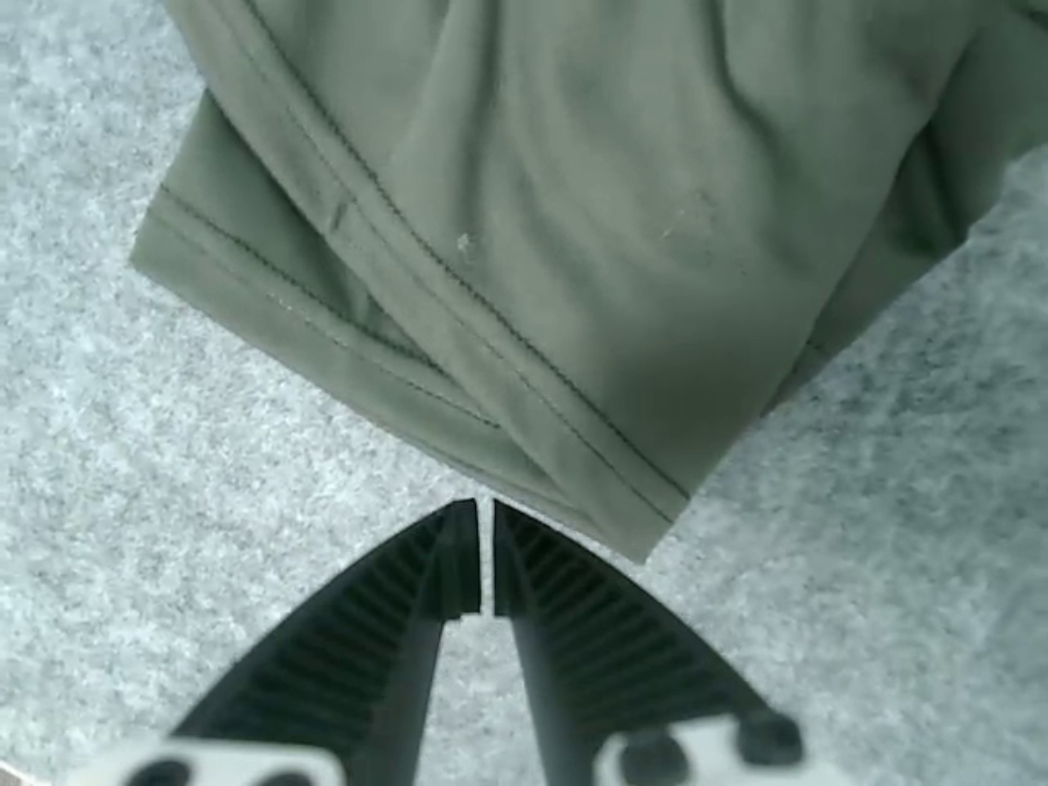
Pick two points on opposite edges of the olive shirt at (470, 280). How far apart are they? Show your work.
Physical span ~ 16.4 cm
Edges: (156, 280), (914, 280)
Span in the image = 914 - 156 = 758 px
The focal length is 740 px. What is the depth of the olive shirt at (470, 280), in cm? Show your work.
Depth = focal length * physical span / span in the image = 740 * 16.4 / 758 = 16.0 cm
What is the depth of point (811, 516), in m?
0.168
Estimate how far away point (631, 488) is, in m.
0.163
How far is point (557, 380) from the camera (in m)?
0.166
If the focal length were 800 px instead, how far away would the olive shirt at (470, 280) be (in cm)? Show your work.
Depth = focal length * physical span / span in the image = 800 * 16.4 / 758 = 17.3 cm
